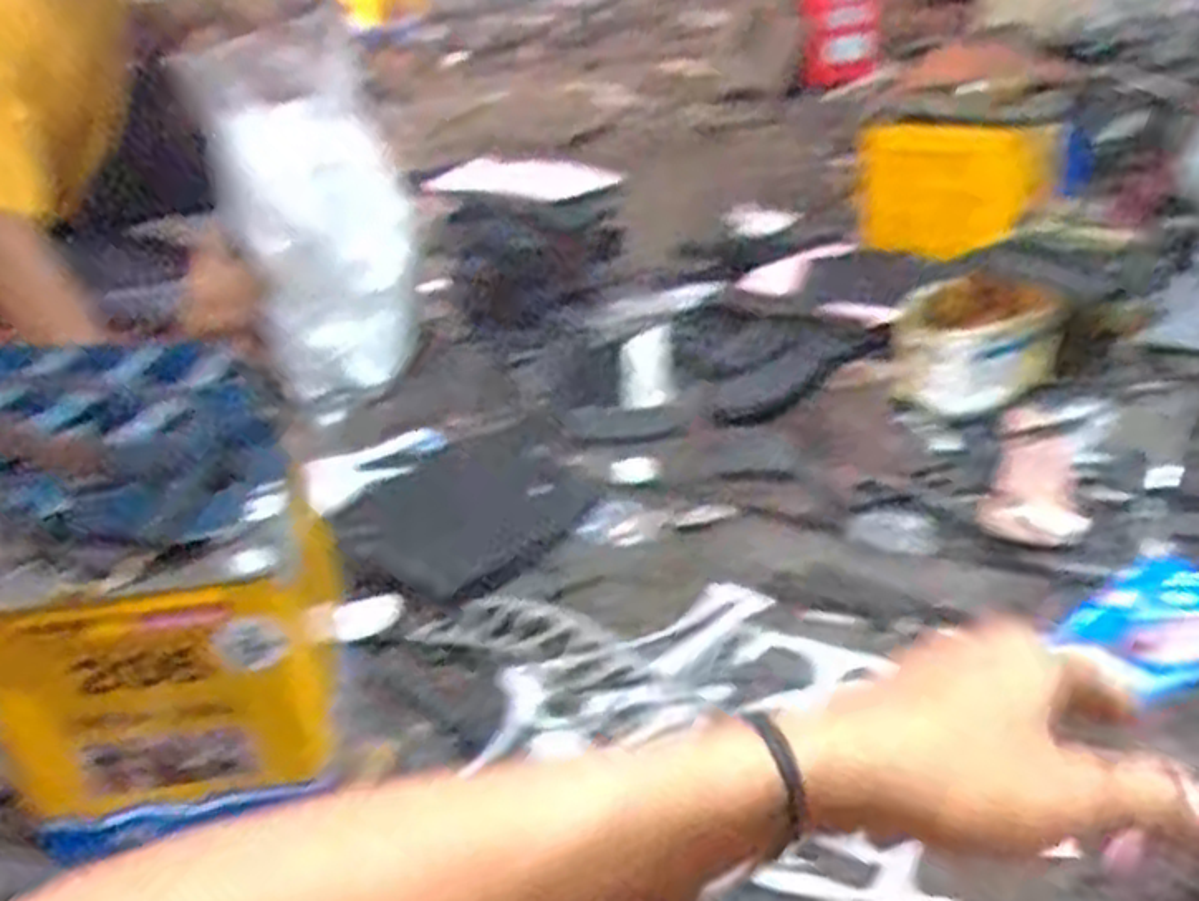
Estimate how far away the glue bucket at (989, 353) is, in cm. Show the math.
Edges: (890, 343), (1061, 343)
Physical size: about 20.9 cm
Size in the image = 1061 - 890 = 171 px
Focal length: about 1120 px
Distance = focal length * physical size / size in the image = 1120 * 20.9 / 171 = 136.9 cm
